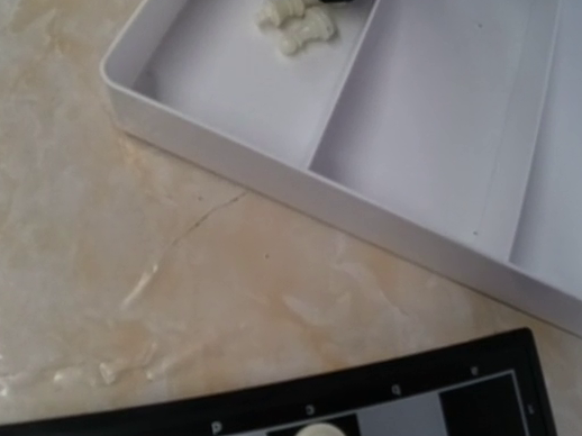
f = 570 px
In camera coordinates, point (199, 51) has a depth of 23.9cm.
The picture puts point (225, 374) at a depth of 20.4cm.
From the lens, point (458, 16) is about 27.1cm away.
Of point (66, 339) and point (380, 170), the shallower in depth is point (66, 339).
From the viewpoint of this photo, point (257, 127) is 23.2cm away.
